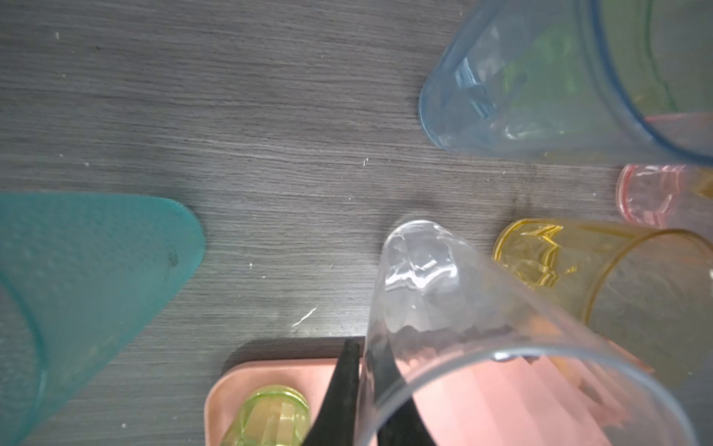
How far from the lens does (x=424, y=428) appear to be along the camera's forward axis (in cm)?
5.8

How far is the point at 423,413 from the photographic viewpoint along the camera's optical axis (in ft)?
0.367

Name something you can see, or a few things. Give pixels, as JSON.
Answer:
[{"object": "tall clear glass", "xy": [420, 294]}]

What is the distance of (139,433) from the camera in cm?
19.6

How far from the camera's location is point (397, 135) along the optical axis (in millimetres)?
186

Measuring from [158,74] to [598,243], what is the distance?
27.9 cm

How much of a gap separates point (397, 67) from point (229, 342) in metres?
0.232

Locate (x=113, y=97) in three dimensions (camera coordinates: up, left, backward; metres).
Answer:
(0.069, 0.163, -0.161)

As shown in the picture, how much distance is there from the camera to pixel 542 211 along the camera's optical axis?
21.1 cm

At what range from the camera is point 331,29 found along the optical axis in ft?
0.559

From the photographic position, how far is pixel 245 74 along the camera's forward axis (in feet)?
0.551

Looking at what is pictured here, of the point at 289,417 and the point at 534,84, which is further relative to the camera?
the point at 289,417

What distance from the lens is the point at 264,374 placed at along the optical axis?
199 millimetres

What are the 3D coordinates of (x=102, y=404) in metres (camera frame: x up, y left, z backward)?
(-0.136, 0.200, -0.189)

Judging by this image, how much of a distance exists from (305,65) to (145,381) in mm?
251

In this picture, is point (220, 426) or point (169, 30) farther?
point (220, 426)

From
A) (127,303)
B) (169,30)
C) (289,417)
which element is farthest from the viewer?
(289,417)

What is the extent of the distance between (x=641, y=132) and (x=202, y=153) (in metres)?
0.211
